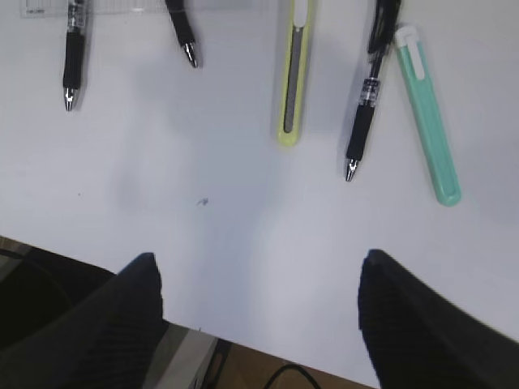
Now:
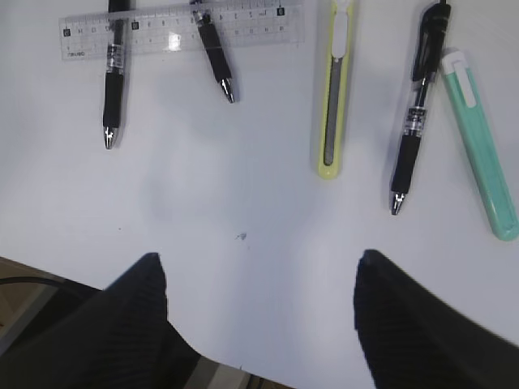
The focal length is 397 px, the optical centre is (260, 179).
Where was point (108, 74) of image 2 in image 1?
[68, 33]
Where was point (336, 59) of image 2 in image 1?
[298, 28]
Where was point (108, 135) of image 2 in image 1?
[68, 99]
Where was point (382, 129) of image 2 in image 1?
[339, 98]
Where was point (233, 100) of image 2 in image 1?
[196, 66]
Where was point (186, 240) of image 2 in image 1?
[147, 203]
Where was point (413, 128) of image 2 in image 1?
[367, 98]
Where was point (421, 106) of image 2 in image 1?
[375, 77]
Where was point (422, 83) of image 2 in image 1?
[377, 56]
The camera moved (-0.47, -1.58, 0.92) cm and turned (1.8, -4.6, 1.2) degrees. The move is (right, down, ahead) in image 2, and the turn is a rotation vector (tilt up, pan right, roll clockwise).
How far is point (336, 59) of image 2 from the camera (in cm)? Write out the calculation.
Same point in image 1: (298, 28)
Lens distortion: small
Without the rotation = (298, 28) rotated by (-1.8, 4.6, -1.2) degrees = (327, 40)
Disparity in y = 40 - 59 = -19 px
Pixels from centre = 40 - 179 = -139 px
Depth = (focal length × move down - pixels from centre × move ahead) / disparity = (397 × (-1.58) - (-139) × 0.92) / (-19) = (-627.26 - (-127.88)) / (-19) = -499.38 / (-19) = 26.3 cm
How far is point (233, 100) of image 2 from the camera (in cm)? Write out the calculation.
Same point in image 1: (196, 66)
Lens distortion: small
Without the rotation = (196, 66) rotated by (-1.8, 4.6, -1.2) degrees = (227, 81)
Disparity in y = 81 - 100 = -19 px
Pixels from centre = 81 - 179 = -98 px
Depth = (focal length × move down - pixels from centre × move ahead) / disparity = (397 × (-1.58) - (-98) × 0.92) / (-19) = (-627.26 - (-90.16)) / (-19) = -537.1 / (-19) = 28.3 cm
